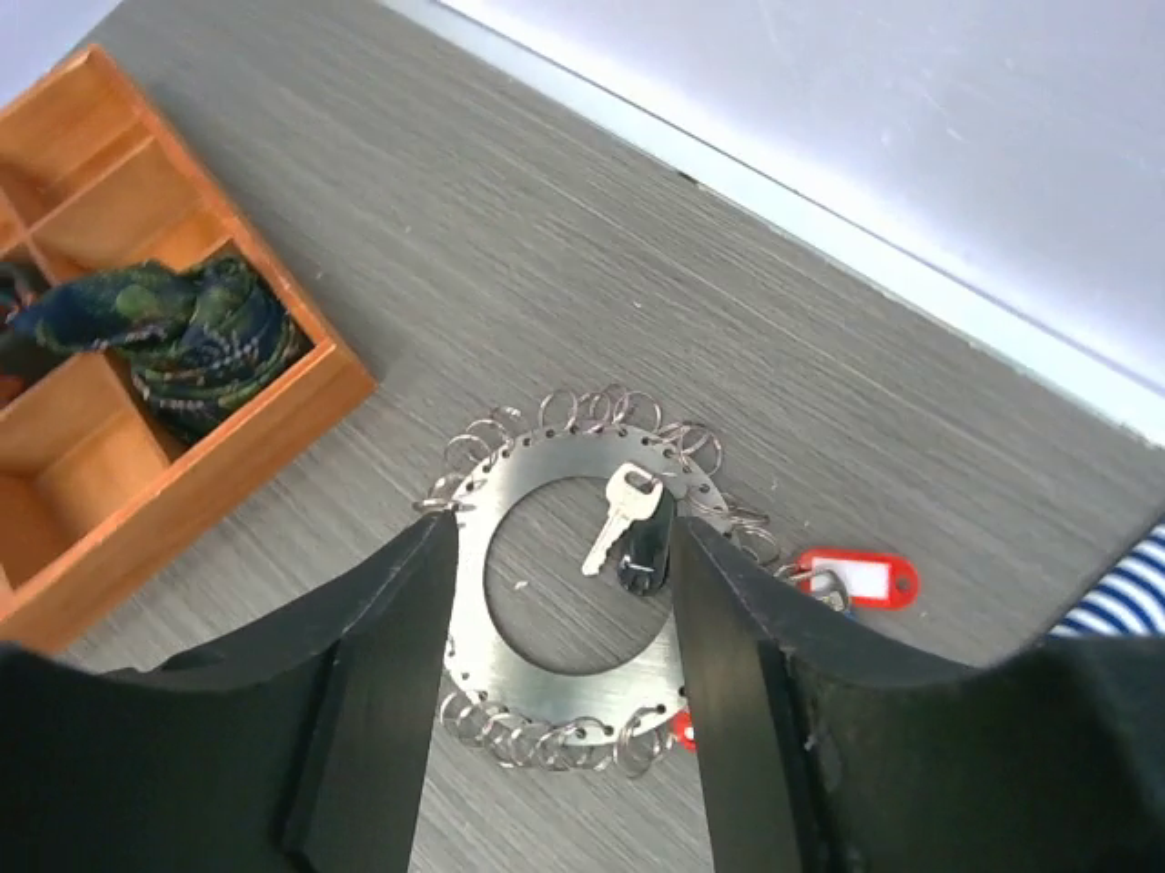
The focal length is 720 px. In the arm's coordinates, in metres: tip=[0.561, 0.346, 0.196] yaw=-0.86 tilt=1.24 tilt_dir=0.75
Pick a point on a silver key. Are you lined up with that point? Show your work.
Silver key: pixel (632, 504)
Spot straight below the gripper: (613, 625)
Gap right in the picture ~ 0.010 m
Gap up in the picture ~ 0.051 m
Picture right, in the arm's axes = (cos(yaw), sin(yaw)) = (cos(-0.86), sin(-0.86)) = (0.652, -0.758)
Picture up, in the arm's axes = (-sin(yaw), cos(yaw)) = (0.758, 0.652)
Move = gap right * picture right + gap up * picture up = 0.010 * (0.652, -0.758) + 0.051 * (0.758, 0.652) = (0.045, 0.026) m
Target = tip + move = (0.561, 0.346) + (0.045, 0.026) = (0.606, 0.372) m
Length of the move = sqrt(0.045**2 + 0.026**2) = 0.052 m
Lined up (within 0.02 m)? 0.052 >= 0.02, so no
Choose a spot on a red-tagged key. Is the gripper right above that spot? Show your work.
Red-tagged key: pixel (880, 581)
Spot straight below the gripper: (613, 625)
Gap right in the picture ~ 0.109 m
Gap up in the picture ~ 0.015 m
Picture right, in the arm's axes = (cos(yaw), sin(yaw)) = (cos(-0.86), sin(-0.86)) = (0.652, -0.758)
Picture up, in the arm's axes = (-sin(yaw), cos(yaw)) = (0.758, 0.652)
Move = gap right * picture right + gap up * picture up = 0.109 * (0.652, -0.758) + 0.015 * (0.758, 0.652) = (0.082, -0.073) m
Target = tip + move = (0.561, 0.346) + (0.082, -0.073) = (0.643, 0.273) m
Length of the move = sqrt(0.082**2 + (-0.073)**2) = 0.110 m
Lined up (within 0.02 m)? 0.110 >= 0.02, so no
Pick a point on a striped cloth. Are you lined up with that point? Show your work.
Striped cloth: pixel (1125, 601)
Spot straight below the gripper: (613, 625)
Gap right in the picture ~ 0.196 m
Gap up in the picture ~ 0.004 m
Picture right, in the arm's axes = (cos(yaw), sin(yaw)) = (cos(-0.86), sin(-0.86)) = (0.652, -0.758)
Picture up, in the arm's axes = (-sin(yaw), cos(yaw)) = (0.758, 0.652)
Move = gap right * picture right + gap up * picture up = 0.196 * (0.652, -0.758) + 0.004 * (0.758, 0.652) = (0.131, -0.146) m
Target = tip + move = (0.561, 0.346) + (0.131, -0.146) = (0.692, 0.200) m
Length of the move = sqrt(0.131**2 + (-0.146)**2) = 0.196 m
Lined up (within 0.02 m)? 0.196 >= 0.02, so no
